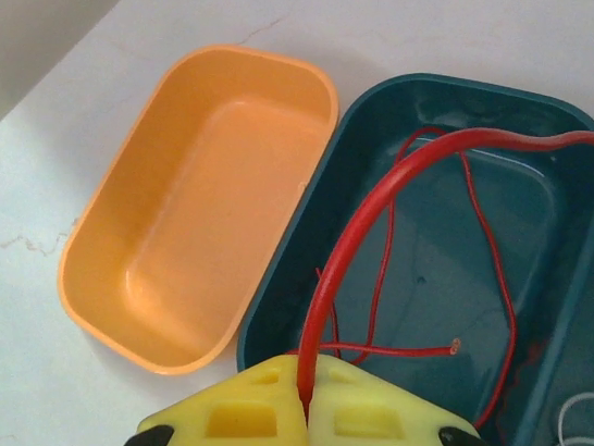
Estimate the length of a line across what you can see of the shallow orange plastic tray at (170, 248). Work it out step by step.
Real span ≈ 24.2 cm
Edge pixels: (119, 352), (265, 54)
Span in pixels = √((265 − 119)² + (352 − 54)²) = 332 px
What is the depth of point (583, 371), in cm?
25.6
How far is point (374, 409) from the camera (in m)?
0.072
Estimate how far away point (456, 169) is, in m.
0.319
